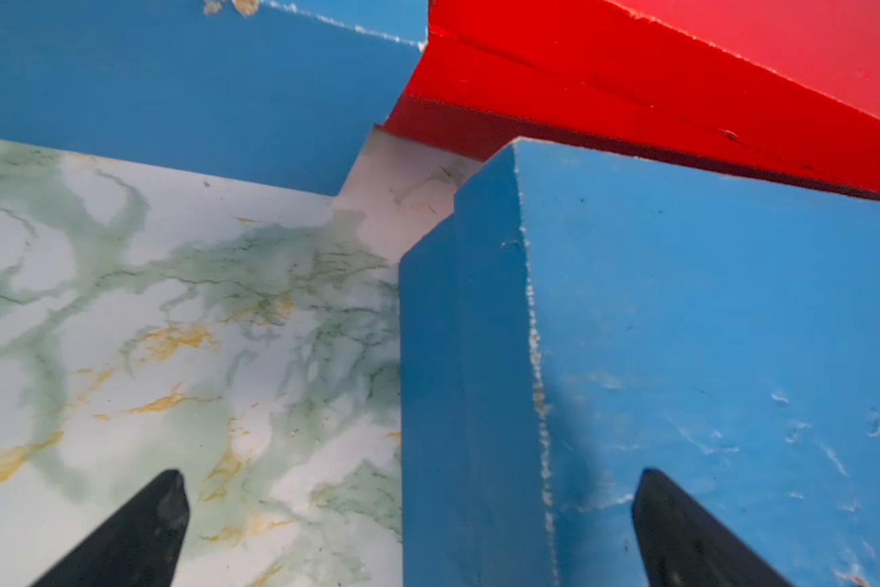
Input: Should the TCP slide left or right to align with the red shoebox at x=708, y=9?
Output: Right
Input: Vertically, in the tool's frame, how far is it from the tool tip's line to the red shoebox at x=708, y=9 in mm?
Output: Up: 81 mm
Input: remaining TCP advance to the red shoebox at x=708, y=9 in mm?
Output: 134 mm
